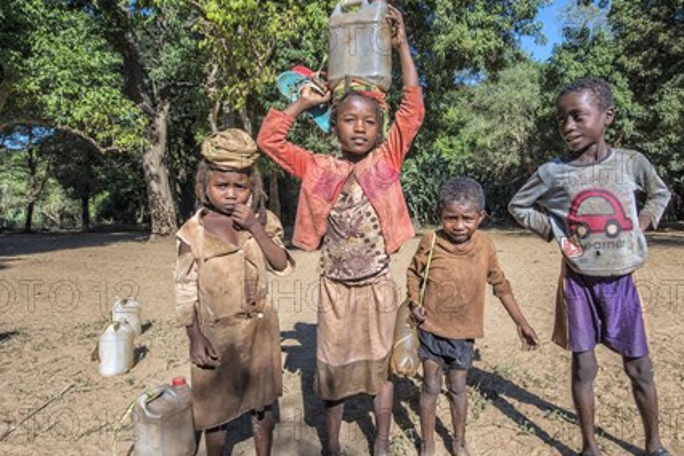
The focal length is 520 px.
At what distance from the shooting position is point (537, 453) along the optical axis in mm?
3013

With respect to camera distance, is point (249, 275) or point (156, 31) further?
point (156, 31)

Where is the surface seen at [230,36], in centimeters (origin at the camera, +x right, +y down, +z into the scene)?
(-210, -367, 1015)

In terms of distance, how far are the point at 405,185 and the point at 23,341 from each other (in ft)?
56.7

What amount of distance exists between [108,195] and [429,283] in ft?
125

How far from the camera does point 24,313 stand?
7.42m

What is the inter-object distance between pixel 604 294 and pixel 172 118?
78.4 ft

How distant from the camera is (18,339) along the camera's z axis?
239 inches

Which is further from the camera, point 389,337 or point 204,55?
point 204,55

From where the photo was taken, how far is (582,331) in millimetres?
2657

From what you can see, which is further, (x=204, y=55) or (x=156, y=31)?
(x=156, y=31)

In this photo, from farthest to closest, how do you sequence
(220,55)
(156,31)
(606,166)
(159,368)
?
(156,31), (220,55), (159,368), (606,166)

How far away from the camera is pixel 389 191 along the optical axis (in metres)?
2.77

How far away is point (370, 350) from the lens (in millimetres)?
2742

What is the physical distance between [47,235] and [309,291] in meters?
19.8

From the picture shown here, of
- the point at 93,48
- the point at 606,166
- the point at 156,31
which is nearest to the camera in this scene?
the point at 606,166

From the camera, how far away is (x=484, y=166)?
26.1 metres

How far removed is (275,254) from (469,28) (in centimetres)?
1190

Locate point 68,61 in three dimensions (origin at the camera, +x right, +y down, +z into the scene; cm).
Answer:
(-593, -365, 1202)

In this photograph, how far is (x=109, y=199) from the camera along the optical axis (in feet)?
125

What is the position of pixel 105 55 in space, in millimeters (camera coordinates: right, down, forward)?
(-5395, -3982, 12546)

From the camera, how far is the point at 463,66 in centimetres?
1324

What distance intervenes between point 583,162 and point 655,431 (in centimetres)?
152
